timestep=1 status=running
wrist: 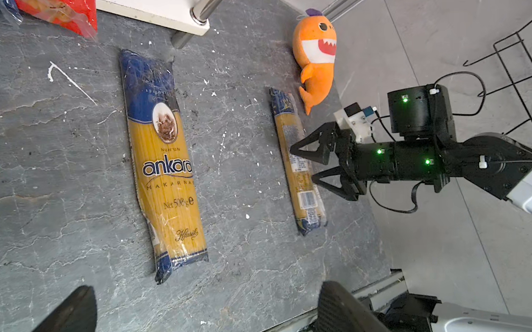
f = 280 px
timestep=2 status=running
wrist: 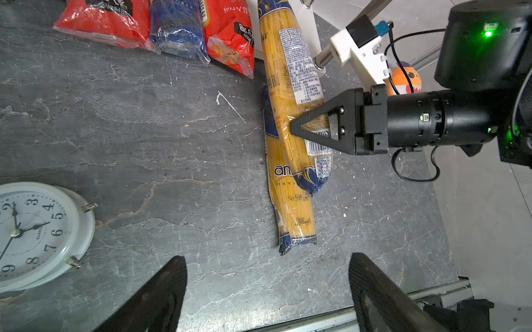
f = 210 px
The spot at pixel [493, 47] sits 15 cm from the camera.
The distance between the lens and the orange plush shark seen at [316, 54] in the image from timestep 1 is 70 cm.
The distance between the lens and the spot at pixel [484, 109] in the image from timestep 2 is 19 cm.
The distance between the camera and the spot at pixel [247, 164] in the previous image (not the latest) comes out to 50 cm.
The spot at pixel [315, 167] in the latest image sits 25 cm from the camera.
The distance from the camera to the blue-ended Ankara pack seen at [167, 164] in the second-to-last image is 34 cm.
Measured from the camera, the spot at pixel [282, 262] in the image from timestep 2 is 34 cm away.
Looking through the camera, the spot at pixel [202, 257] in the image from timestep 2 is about 28 cm away.
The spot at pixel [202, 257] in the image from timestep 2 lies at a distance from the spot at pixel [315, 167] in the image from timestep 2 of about 19 cm.
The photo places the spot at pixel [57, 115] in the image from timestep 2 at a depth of 24 cm.
